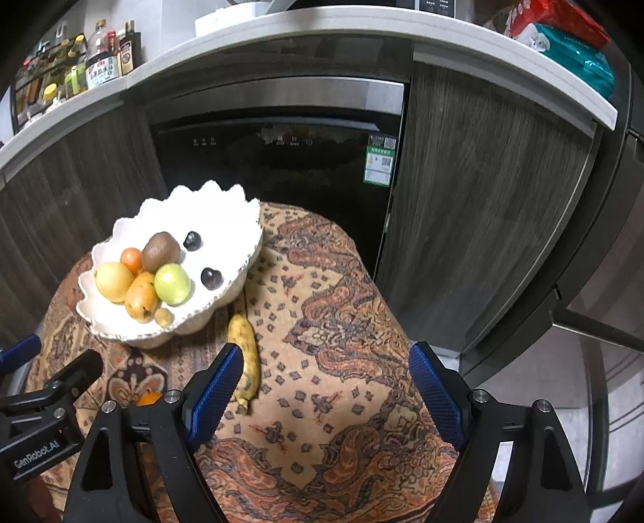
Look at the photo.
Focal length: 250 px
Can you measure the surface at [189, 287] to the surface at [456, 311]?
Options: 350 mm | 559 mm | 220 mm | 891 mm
559 mm
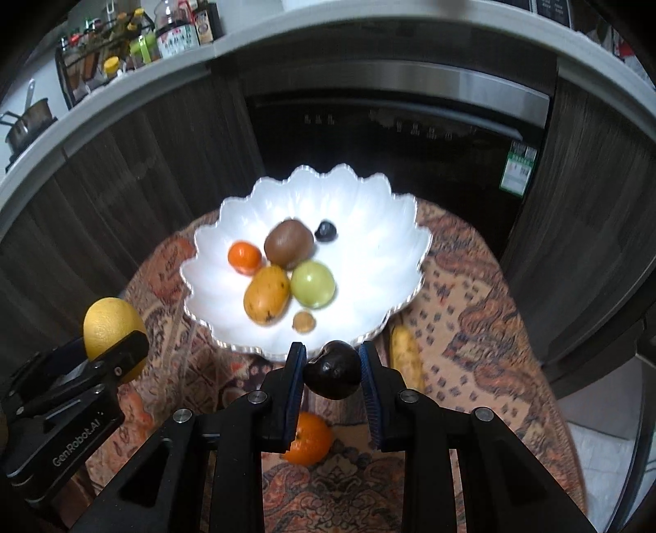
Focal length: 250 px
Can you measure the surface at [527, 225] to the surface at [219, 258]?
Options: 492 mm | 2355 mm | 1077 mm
492 mm
